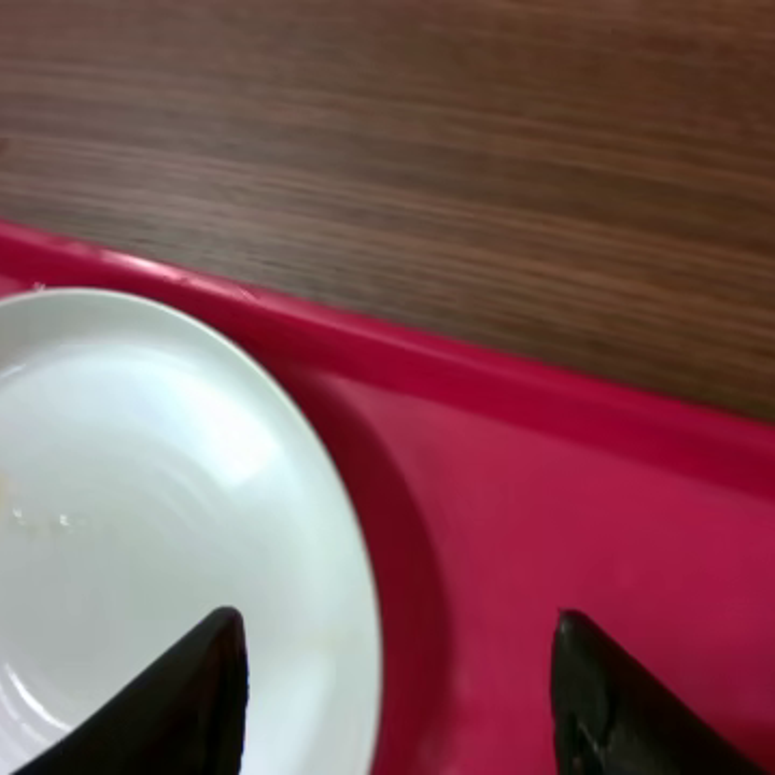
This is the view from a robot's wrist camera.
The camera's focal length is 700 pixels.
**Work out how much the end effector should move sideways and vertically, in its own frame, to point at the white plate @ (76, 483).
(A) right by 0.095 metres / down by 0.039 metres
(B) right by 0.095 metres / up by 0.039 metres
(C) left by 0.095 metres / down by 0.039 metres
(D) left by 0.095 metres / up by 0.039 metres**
C

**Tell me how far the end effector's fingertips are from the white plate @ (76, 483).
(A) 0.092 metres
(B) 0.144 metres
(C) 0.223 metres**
B

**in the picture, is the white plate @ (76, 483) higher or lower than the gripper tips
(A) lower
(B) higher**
B

